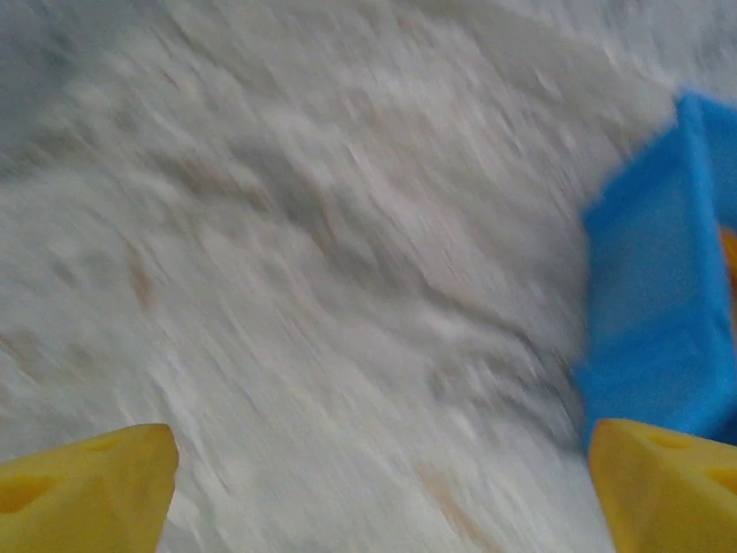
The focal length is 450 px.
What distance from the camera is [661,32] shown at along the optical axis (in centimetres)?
49.2

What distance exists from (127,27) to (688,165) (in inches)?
16.09

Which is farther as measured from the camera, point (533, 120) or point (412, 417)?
point (533, 120)

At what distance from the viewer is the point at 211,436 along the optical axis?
0.784 feet

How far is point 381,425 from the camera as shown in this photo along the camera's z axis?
261 mm

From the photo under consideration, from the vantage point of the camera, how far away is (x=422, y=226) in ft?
1.077

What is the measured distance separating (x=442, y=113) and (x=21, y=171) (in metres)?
0.306

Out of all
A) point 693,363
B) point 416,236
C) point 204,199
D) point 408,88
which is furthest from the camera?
point 408,88

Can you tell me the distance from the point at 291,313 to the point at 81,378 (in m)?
0.117

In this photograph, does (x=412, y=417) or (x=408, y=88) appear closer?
(x=412, y=417)

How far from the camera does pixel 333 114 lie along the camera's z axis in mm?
356

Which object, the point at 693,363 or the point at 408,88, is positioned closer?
the point at 693,363

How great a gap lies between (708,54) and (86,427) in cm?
66.5

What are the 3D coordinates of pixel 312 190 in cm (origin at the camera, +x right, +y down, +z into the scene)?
(-4.4, -6.1, 32.0)

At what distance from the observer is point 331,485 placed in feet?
0.793

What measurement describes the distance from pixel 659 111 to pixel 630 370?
0.336 meters

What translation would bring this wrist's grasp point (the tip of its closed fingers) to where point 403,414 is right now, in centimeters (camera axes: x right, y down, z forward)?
(1.6, 4.6, 17.4)

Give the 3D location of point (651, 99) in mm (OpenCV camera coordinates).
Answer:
(287, -184, 462)

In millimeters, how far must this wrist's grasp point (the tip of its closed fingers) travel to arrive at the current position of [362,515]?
173

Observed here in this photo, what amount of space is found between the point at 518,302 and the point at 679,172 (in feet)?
0.414

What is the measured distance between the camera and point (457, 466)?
26.1 cm

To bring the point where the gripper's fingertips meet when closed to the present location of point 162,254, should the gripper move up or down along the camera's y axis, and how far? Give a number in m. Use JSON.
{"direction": "up", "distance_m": 0.049}

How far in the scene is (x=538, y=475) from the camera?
26.9cm

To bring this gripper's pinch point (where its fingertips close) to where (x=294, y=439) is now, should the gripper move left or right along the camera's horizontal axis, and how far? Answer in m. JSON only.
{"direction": "left", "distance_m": 0.045}

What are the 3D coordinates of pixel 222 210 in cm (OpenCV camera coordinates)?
(-10.0, -4.4, 29.8)

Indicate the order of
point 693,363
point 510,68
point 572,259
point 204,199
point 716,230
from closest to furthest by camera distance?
point 693,363 < point 716,230 < point 204,199 < point 572,259 < point 510,68

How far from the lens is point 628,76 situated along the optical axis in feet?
1.549
